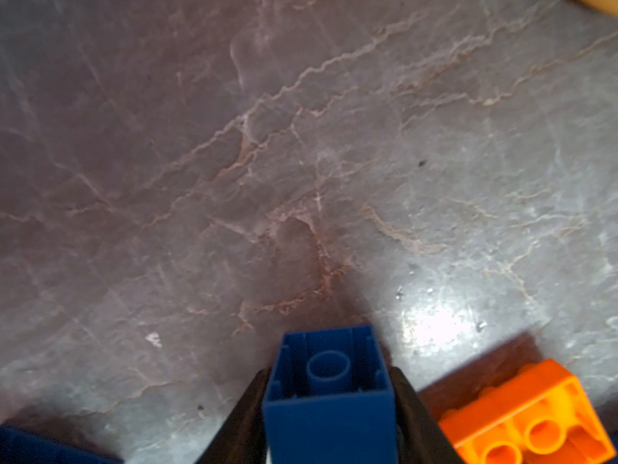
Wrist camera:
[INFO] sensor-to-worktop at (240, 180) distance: 3.5 in.
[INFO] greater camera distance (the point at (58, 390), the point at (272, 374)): The point at (58, 390).
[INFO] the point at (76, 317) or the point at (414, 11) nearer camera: The point at (414, 11).
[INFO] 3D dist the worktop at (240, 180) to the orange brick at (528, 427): 4.7 in.
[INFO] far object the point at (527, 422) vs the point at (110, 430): The point at (110, 430).
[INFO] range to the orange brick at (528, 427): 3.2 in.
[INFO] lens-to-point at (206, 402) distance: 4.0 in.
